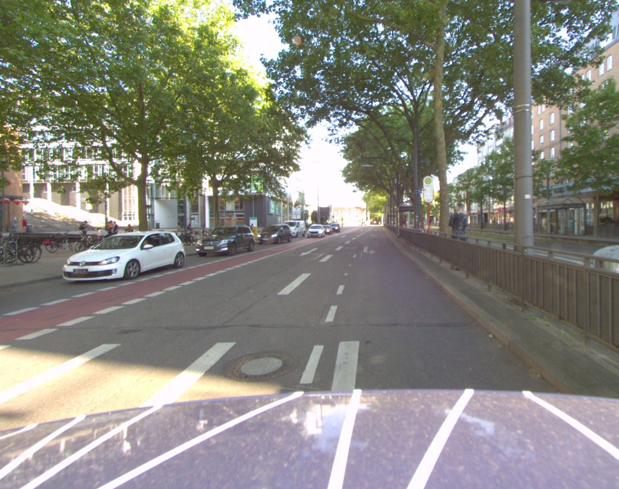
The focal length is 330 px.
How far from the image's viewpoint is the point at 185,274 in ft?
40.9

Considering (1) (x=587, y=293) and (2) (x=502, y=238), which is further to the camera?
(2) (x=502, y=238)

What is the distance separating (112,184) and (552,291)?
1263 inches

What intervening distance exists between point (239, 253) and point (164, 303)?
12.9 metres

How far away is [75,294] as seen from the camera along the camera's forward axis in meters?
9.71

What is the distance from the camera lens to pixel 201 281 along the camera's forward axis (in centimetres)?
1098

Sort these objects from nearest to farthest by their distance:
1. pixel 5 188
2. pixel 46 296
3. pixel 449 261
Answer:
1. pixel 449 261
2. pixel 46 296
3. pixel 5 188

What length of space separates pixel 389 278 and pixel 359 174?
39235 millimetres

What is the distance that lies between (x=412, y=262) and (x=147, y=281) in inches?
345

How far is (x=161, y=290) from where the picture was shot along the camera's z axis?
31.5 feet

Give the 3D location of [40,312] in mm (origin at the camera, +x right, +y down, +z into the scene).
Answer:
(-5508, 1383, 7933)

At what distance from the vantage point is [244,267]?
13.5m

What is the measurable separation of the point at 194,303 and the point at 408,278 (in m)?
5.50

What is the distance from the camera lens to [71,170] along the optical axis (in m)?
21.6

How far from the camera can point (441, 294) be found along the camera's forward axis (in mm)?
6864

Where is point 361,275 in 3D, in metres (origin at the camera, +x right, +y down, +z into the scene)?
(1.67, 0.98, 10.19)

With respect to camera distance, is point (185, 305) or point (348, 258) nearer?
point (185, 305)

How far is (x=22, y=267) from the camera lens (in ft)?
48.2

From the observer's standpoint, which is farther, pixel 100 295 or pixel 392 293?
pixel 100 295

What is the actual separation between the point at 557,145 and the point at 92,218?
77.2m

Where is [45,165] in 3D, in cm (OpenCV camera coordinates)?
(-1548, -476, 2214)

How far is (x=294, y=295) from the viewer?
313 inches

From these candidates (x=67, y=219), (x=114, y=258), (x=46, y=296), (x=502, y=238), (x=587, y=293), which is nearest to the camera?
(x=587, y=293)
